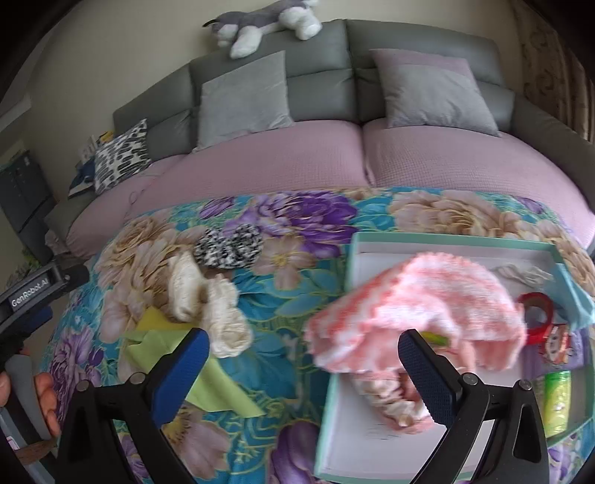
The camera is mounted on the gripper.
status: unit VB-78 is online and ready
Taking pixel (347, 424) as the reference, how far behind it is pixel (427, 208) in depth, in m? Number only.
0.145
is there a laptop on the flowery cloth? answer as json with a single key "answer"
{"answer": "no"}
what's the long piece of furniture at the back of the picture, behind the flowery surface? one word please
sofa
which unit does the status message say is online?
the status message says unit VB-78 is online.
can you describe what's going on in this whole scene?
a gripper with two dark fingers is reaching over a surface covered in a bright floral cloth, with some fabric items lying on the left and a shallow tray holding a pink knitted piece and other small things on the right. behind it there's a grey couch with pink seat covers, a few cushions and a plush toy on top. part of someone's hand shows at the left edge.
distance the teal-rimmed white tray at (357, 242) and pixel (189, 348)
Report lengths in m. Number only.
0.202
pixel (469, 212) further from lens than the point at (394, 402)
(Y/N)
Y
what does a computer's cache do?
a cache keeps often-used data close at hand so the computer can get to it faster.
